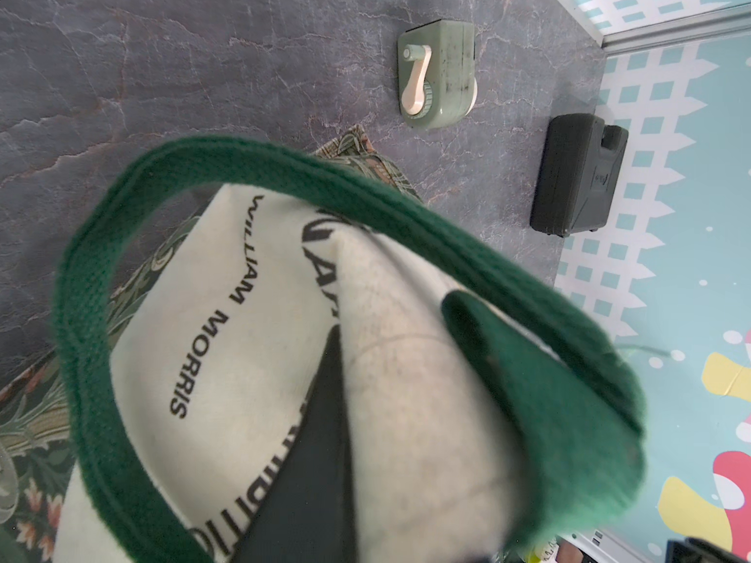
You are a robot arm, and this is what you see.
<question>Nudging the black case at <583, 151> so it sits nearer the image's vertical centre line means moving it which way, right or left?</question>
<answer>Left.</answer>
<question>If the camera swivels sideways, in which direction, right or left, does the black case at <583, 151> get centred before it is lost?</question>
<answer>Right.</answer>
